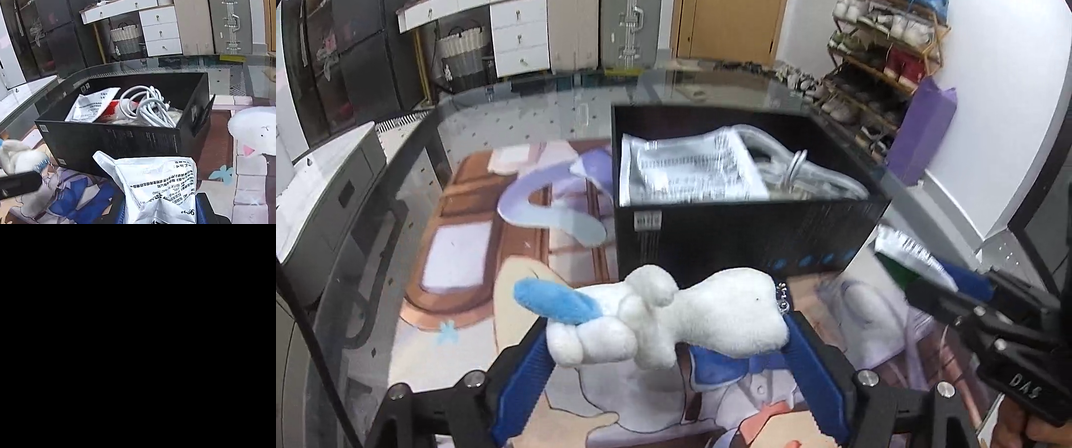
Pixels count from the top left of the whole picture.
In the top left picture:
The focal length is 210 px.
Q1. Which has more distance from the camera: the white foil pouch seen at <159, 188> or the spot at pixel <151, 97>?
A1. The spot at pixel <151, 97> is the farther one.

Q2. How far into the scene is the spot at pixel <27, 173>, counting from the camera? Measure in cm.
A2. About 15.5 centimeters from the camera.

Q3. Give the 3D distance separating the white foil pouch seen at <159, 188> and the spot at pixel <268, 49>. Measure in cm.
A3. ~243.7 centimeters

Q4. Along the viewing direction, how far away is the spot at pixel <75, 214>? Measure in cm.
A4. Its depth is about 19.1 centimeters.

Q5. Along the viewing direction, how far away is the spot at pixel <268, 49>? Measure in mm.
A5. 1939 millimeters.

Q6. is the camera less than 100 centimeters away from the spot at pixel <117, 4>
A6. no

